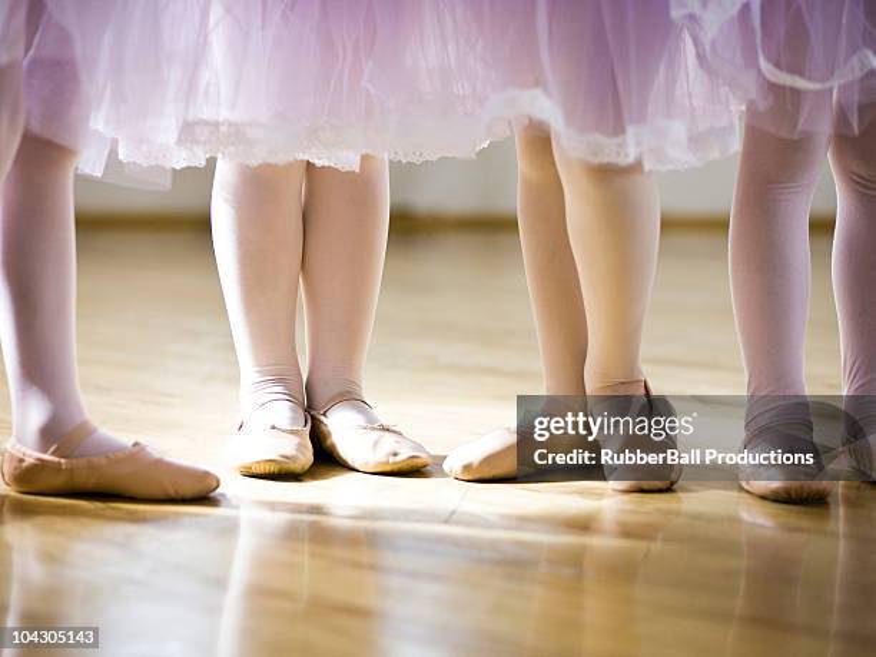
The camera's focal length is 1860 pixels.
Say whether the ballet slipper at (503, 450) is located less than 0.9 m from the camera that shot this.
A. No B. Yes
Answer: A. No
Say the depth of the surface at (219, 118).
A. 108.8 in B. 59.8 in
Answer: B. 59.8 in
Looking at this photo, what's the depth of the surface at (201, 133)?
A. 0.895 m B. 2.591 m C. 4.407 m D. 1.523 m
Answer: D. 1.523 m
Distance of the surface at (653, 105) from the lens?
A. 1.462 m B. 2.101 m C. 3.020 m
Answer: A. 1.462 m
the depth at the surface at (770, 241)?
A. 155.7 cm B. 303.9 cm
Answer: A. 155.7 cm
